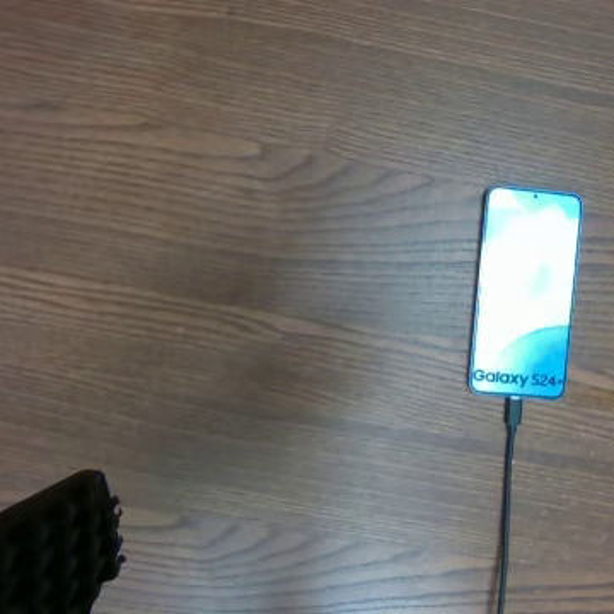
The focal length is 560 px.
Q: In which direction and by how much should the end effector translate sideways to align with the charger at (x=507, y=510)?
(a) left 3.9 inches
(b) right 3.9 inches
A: b
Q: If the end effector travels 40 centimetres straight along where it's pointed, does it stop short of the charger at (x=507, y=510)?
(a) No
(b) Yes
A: a
